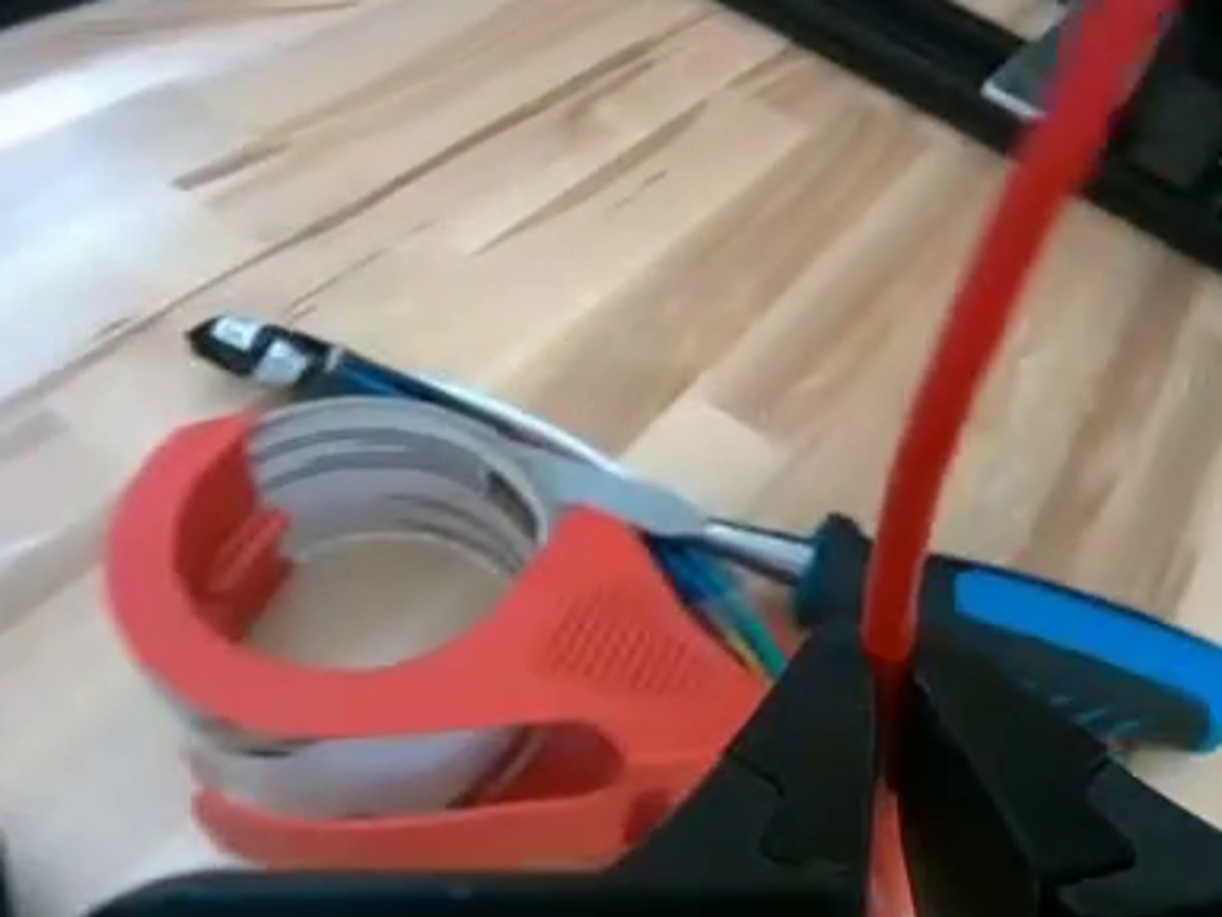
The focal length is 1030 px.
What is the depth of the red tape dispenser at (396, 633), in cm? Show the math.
Physical size ≈ 10.3 cm
Edge pixels: (122, 633), (701, 633)
Size in pixels = 701 − 122 = 579 px
Distance = focal length × physical size ÷ size in pixels = 1030 × 10.3 ÷ 579 = 18.3 cm
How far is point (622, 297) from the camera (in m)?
0.35
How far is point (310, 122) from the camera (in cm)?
36.4
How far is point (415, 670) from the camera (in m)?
0.18
